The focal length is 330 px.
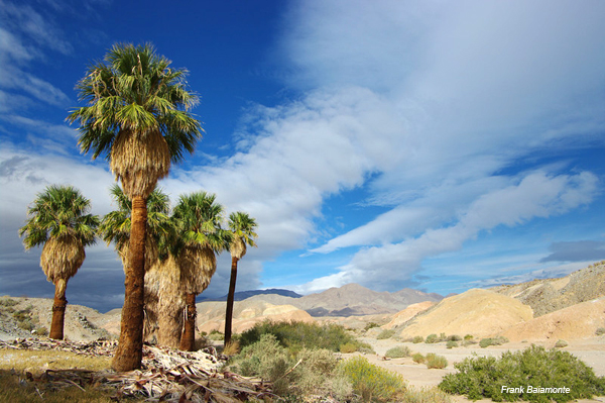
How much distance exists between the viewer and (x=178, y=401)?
6.67 m

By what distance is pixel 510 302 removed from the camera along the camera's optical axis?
3953cm

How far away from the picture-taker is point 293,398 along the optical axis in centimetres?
859

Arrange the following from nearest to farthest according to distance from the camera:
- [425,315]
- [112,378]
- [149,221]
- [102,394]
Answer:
[102,394]
[112,378]
[149,221]
[425,315]

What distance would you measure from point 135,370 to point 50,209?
53.2 feet

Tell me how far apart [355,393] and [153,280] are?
16.2 m

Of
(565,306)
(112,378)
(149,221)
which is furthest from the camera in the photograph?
(565,306)

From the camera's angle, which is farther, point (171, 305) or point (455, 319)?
point (455, 319)

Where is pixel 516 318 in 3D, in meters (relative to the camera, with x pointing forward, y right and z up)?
(35.41, 23.10, -12.61)

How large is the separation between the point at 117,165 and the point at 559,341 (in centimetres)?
2944

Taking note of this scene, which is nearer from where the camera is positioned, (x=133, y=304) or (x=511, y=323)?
(x=133, y=304)

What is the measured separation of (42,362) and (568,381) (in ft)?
55.9

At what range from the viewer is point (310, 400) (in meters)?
9.07

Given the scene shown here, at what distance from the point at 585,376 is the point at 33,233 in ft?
92.3

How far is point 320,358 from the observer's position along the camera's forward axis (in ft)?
41.3

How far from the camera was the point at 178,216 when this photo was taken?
21906 mm

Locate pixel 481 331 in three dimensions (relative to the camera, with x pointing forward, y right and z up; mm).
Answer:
(33625, 18324, -13317)

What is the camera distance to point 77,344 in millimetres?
17719

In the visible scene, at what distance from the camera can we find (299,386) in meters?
9.38

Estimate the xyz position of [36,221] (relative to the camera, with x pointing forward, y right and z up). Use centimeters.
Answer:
(2058, -1665, -126)

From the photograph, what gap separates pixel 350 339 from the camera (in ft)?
94.0

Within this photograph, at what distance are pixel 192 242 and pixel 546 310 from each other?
3741 cm

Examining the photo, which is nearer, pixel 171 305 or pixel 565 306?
pixel 171 305
